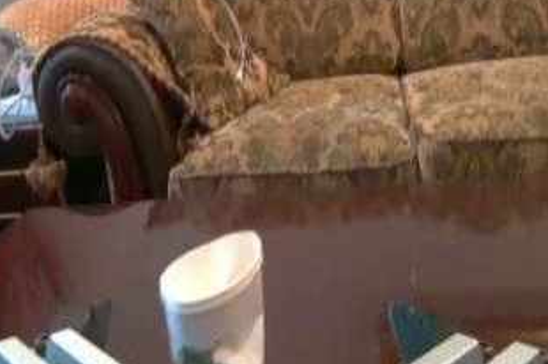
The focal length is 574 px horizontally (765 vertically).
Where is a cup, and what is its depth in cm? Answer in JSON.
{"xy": [217, 302], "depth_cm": 36.1}
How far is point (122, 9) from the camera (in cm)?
143.0
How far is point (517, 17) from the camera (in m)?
1.527
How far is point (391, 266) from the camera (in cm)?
56.8
